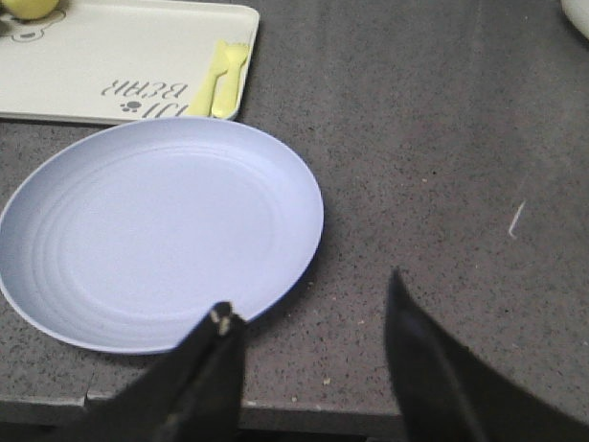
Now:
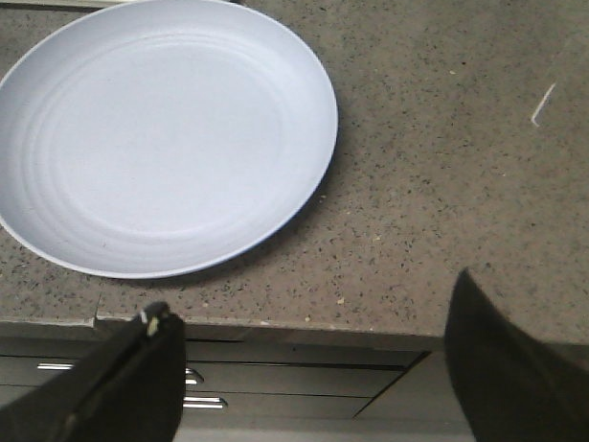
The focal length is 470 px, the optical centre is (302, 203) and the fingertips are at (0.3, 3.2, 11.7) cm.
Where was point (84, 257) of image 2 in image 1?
[83, 335]
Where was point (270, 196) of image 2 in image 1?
[261, 281]
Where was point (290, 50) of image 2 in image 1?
[283, 159]
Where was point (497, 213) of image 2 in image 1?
[472, 300]
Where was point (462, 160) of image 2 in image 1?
[437, 253]
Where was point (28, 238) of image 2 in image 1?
[32, 316]
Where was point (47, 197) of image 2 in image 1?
[52, 282]
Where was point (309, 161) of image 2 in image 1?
[297, 250]
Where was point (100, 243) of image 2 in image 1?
[98, 323]
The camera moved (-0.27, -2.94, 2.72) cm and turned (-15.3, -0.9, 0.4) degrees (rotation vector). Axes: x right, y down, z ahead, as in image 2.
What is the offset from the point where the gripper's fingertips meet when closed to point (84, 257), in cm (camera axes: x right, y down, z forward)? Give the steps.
Same point in image 1: (83, 335)
Lens distortion: small
With the camera's turn undone = (83, 335) rotated by (15.3, 0.9, -0.4) degrees = (100, 207)
Disparity in y = 207 − 257 = -50 px
Pixels from centre = 207 − 203 = 4 px
Depth = (focal length × move down − pixels from centre × move ahead) / disparity = (470 × (-2.94) − 4 × 2.72) / (-50) = (-1381.8 − 10.88) / (-50) = -1392.68 / (-50) = 27.9 cm
Right of the camera ≈ -12.7 cm
Down from the camera ≈ 3.1 cm
From the fingertips = (right, down, depth) − fingertips = (-12.7, 3.1, 27.9) − (0.3, 3.2, 11.7) = (-13.0, -0.1, 16.2) cm
Would closing now pinch that exact spot? no
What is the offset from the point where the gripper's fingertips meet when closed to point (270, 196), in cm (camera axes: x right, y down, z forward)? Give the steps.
Same point in image 1: (261, 281)
Lens distortion: small
With the camera's turn undone = (261, 281) rotated by (15.3, 0.9, -0.4) degrees = (269, 155)
Disparity in y = 155 − 196 = -41 px
Pixels from centre = 155 − 203 = -48 px
Depth = (focal length × move down − pixels from centre × move ahead) / disparity = (470 × (-2.94) − (-48) × 2.72) / (-41) = (-1381.8 − (-130.56)) / (-41) = -1251.24 / (-41) = 30.5 cm
Right of the camera = (x − centre x) × depth / focal length = (270 − 302) × 30.5 / 470 = -2.1 cm
Down from the camera = (y − centre y) × depth / focal length = (196 − 203) × 30.5 / 470 = -0.5 cm
From the fingertips = (right, down, depth) − fingertips = (-2.1, -0.5, 30.5) − (0.3, 3.2, 11.7) = (-2.4, -3.7, 18.8) cm
Would closing now pinch that exact spot? no
